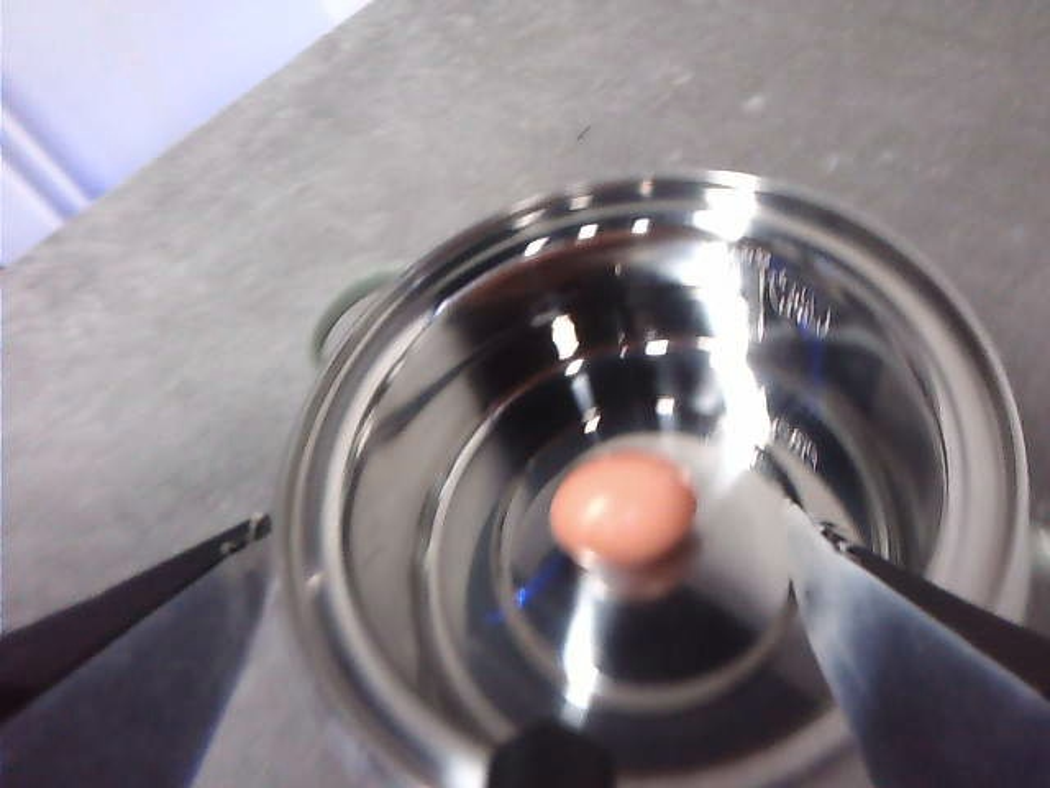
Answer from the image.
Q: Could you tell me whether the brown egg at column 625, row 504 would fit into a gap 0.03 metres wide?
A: No.
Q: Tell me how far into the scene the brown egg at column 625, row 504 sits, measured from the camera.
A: 27.0 centimetres.
